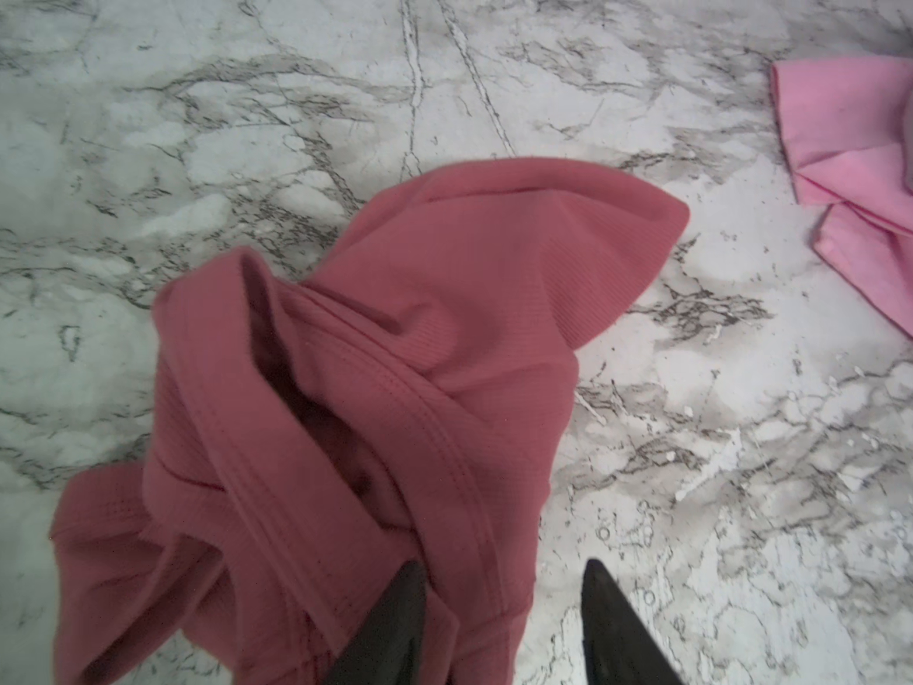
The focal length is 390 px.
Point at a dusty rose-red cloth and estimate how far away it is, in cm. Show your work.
Position in the image: (408, 364)
Edges: (157, 363), (541, 509)
Size in pixels = √((541 − 157)² + (509 − 363)²) = 411 px
Physical size ≈ 11.7 cm
Depth = focal length × physical size / size in pixels = 390 × 11.7 / 411 = 11.1 cm
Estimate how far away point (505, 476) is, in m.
0.120
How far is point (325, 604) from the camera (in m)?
0.091
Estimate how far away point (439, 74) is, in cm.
23.1
